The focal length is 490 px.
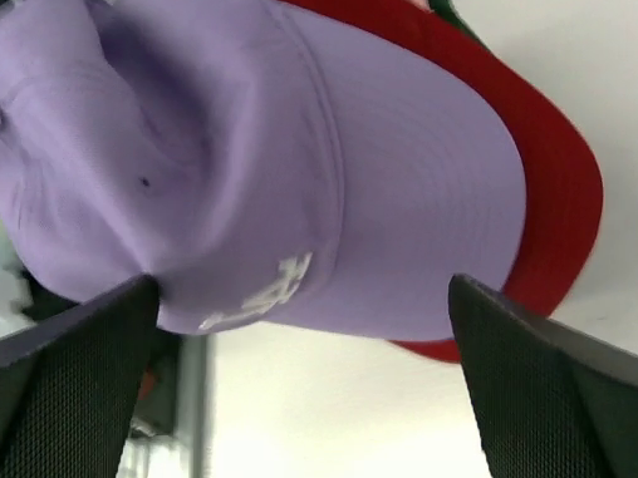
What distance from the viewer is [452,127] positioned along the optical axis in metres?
0.18

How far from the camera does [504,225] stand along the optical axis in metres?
0.19

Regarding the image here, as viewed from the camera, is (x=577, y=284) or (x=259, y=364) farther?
(x=259, y=364)

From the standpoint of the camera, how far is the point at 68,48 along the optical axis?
5.43 inches

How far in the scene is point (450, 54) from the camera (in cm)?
19.2

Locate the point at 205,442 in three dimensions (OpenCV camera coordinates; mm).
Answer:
(-102, 181, 441)

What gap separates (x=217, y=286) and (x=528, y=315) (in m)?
0.08

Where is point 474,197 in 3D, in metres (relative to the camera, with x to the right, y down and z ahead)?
(0.058, -0.016, 0.187)

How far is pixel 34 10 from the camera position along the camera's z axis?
141mm

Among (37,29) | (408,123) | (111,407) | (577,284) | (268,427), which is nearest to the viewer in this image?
(111,407)

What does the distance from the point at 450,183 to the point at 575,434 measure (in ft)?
0.38

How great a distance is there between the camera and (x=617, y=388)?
0.07m

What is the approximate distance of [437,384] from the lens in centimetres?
34.9

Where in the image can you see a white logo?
[286,274]

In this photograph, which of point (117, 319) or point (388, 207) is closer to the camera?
point (117, 319)

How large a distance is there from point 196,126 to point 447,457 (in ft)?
0.92

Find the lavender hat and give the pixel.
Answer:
[241, 144]

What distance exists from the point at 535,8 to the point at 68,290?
42.0cm

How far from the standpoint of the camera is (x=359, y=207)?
0.578 ft
